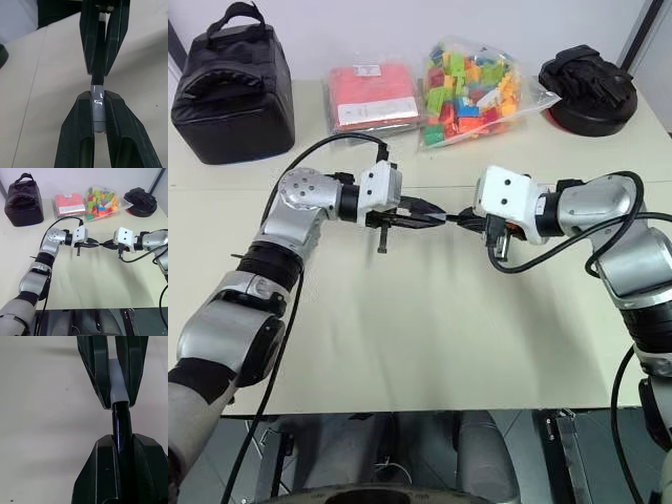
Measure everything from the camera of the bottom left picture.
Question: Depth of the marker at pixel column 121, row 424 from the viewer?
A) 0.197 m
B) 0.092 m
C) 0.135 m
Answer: B) 0.092 m

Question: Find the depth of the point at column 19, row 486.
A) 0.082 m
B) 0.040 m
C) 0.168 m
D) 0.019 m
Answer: C) 0.168 m

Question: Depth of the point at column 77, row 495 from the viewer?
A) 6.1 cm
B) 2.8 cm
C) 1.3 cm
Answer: A) 6.1 cm

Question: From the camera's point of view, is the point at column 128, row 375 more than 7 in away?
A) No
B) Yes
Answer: A) No

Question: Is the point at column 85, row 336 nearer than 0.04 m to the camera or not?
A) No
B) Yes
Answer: A) No

